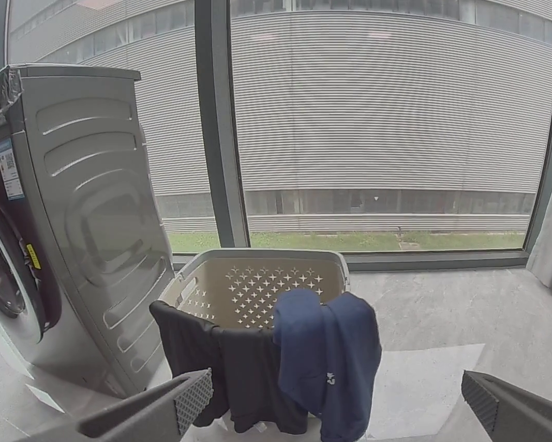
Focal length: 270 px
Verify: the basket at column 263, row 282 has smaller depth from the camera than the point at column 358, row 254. Yep
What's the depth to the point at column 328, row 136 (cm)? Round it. Roughly 105 cm
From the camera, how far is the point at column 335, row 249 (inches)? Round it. Roughly 48 in
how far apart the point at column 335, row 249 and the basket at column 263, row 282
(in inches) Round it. Roughly 24 in
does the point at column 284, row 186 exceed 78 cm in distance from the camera Yep
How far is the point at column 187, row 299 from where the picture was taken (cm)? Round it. Roughly 61 cm
